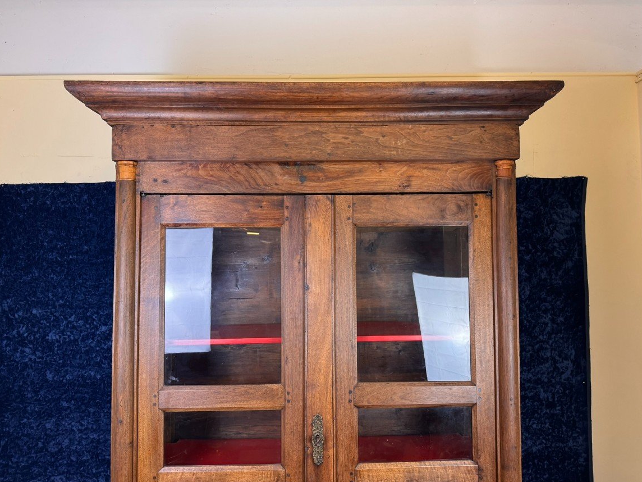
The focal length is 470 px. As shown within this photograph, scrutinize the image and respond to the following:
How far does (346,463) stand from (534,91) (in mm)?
1213

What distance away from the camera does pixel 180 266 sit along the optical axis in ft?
4.72

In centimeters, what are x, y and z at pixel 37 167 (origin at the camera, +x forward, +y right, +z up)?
(203, -121, 31)

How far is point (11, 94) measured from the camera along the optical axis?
6.74ft

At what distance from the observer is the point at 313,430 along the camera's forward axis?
54.6 inches

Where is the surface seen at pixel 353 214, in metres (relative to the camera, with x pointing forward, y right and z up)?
(1.43, 0.10, 0.08)

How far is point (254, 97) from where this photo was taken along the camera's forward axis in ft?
4.47

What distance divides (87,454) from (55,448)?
130 mm

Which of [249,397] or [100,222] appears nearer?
[249,397]

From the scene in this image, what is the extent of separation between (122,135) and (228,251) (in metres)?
0.47

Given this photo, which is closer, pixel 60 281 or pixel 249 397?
pixel 249 397

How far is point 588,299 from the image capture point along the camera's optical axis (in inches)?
77.2

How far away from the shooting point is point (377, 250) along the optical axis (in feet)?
4.75

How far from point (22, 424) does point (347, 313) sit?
149 centimetres

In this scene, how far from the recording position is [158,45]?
6.81 feet

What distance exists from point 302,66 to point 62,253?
1.28m

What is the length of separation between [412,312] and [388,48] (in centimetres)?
123

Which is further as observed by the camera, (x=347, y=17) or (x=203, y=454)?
(x=347, y=17)

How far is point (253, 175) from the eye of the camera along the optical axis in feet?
4.70

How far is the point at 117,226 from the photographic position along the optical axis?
1403 millimetres

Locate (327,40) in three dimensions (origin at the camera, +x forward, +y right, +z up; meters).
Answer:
(2.07, 0.03, 0.87)
